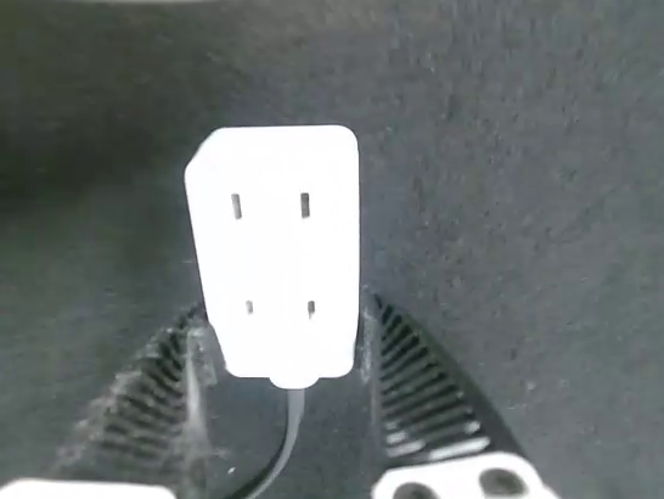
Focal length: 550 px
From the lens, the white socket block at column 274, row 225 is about 4 inches away.
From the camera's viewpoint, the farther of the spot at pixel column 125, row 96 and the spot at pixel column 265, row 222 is the spot at pixel column 125, row 96.
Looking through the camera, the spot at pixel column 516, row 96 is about 6 inches away.
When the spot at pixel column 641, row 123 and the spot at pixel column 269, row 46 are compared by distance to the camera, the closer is the spot at pixel column 269, row 46.
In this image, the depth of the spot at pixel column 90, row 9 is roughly 5 inches.
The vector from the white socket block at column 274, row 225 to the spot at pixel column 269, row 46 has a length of 2 inches.
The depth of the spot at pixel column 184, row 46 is 5 inches.
